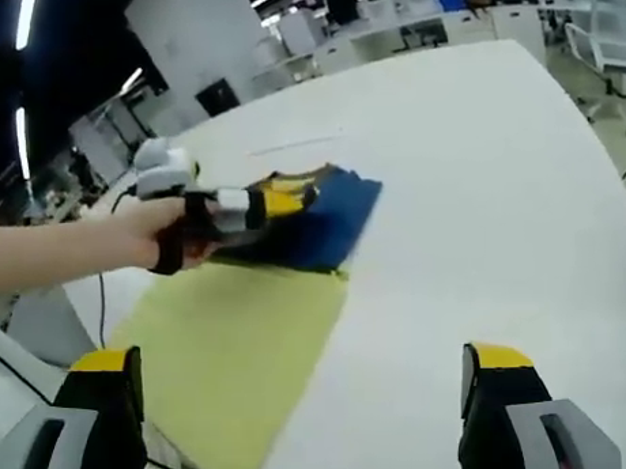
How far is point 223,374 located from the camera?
0.863 feet

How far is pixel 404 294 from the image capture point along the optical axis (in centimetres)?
25.0

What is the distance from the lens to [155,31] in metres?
2.505

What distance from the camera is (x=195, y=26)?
2402 mm

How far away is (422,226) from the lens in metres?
0.297

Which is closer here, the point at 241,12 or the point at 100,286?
the point at 100,286

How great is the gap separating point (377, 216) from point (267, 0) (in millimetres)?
6410

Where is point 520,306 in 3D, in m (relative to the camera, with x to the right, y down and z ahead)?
(0.169, 0.060, 0.186)

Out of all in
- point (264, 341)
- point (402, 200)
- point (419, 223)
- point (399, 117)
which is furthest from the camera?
point (399, 117)

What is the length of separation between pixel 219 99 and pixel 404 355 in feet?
9.976

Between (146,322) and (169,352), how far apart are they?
0.333ft

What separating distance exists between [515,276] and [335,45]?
2479 mm

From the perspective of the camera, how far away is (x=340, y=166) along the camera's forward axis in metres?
0.464

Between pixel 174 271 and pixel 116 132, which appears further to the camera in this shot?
pixel 116 132

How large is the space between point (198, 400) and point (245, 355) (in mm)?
75

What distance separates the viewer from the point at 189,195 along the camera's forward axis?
27.0cm

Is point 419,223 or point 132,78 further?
point 132,78

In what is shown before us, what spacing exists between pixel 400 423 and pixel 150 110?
6088 millimetres

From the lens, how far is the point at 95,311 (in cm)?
48.7

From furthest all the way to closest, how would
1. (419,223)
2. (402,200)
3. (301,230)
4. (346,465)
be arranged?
(301,230), (402,200), (419,223), (346,465)

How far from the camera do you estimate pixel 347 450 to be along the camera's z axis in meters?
0.168

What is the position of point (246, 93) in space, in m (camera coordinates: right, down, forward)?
(-0.744, -1.613, 2.951)

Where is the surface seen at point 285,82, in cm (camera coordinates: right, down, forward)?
(-33.0, -186.9, 318.2)
